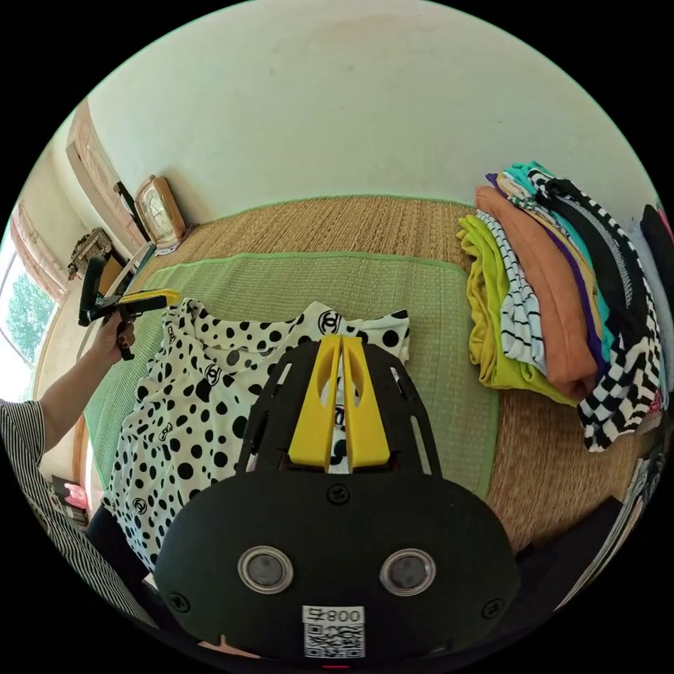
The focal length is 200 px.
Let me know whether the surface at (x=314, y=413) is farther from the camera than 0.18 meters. No
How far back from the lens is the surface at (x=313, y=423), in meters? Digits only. 0.070
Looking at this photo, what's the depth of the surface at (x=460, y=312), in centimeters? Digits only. 21.1
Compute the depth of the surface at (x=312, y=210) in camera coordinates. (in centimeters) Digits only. 40.5
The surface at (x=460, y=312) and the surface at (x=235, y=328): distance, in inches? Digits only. 12.2
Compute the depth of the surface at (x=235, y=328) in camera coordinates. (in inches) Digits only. 10.9
